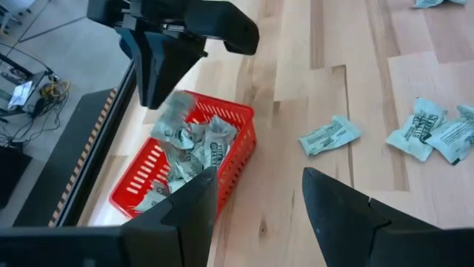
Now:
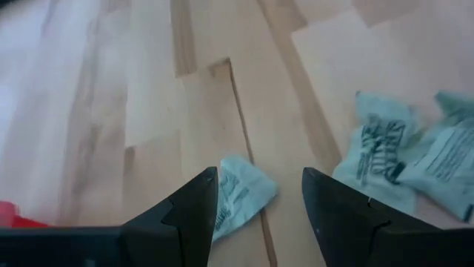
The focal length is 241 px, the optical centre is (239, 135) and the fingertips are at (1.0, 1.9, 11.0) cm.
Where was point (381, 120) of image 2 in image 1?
[426, 113]
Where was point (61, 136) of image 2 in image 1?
[232, 87]
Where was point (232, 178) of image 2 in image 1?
[339, 124]
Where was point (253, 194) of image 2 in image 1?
[348, 134]
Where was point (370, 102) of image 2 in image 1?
[423, 103]
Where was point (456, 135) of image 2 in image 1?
[461, 125]
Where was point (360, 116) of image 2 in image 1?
[415, 109]
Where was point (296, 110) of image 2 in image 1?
[380, 100]
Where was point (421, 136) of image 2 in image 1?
[443, 124]
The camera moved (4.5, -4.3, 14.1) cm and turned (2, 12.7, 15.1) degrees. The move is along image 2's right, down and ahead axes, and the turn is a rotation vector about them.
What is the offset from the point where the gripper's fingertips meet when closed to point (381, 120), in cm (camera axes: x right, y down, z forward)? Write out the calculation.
Same point in image 1: (426, 113)
Lens distortion: small
With the camera's turn undone = (426, 113) rotated by (-2, -12.7, -15.1) degrees = (343, 88)
Parallax in x = 343 - 381 = -38 px
Pixels from centre = 343 - 239 = 104 px
Depth = (focal length * move right - pixels from centre * move ahead) / parallax = (241 * 4.5 - 104 * 14.1) / (-38) = (1084.5 - 1466.4) / (-38) = -381.9 / (-38) = 10.0 cm
Right of the camera = (x - centre x) * depth / focal length = (381 - 239) * 10.0 / 241 = 5.9 cm
Down from the camera = (y - centre y) * depth / focal length = (120 - 135) * 10.0 / 241 = -0.6 cm
From the fingertips = (right, down, depth) - fingertips = (5.9, -0.6, 10.0) - (1.0, 1.9, 11.0) = (4.9, -2.5, -1.0) cm
Between the fingers? no
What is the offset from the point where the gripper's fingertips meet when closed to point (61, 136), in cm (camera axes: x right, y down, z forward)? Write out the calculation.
Same point in image 1: (232, 87)
Lens distortion: small
With the camera's turn undone = (232, 87) rotated by (-2, -12.7, -15.1) degrees = (166, 105)
Parallax in x = 166 - 61 = 105 px
Pixels from centre = 166 - 239 = -73 px
Depth = (focal length * move right - pixels from centre * move ahead) / parallax = (241 * 4.5 - (-73) * 14.1) / 105 = (1084.5 - (-1029.3)) / 105 = 2113.8 / 105 = 20.1 cm
Right of the camera: about -15.0 cm
Down from the camera: about 0.1 cm
From the fingertips = (right, down, depth) - fingertips = (-15.0, 0.1, 20.1) - (1.0, 1.9, 11.0) = (-16.0, -1.8, 9.1) cm
Between the fingers? no
